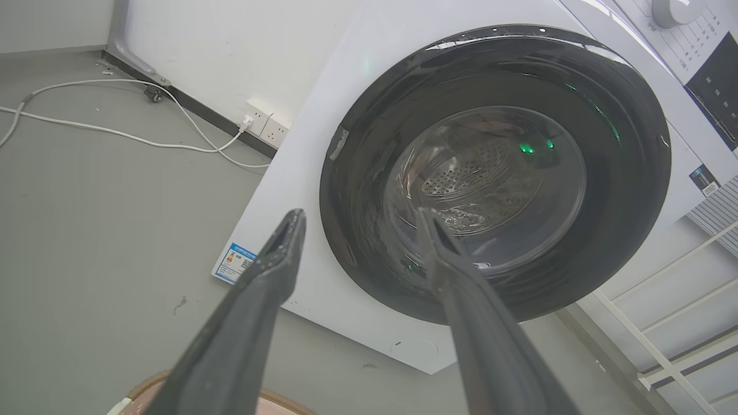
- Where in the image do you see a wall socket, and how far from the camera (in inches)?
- <261, 121>, 41.5 inches
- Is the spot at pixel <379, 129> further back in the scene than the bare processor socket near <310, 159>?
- I can't find the bare processor socket in this picture.
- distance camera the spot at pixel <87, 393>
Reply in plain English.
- I'd estimate 15.5 inches.
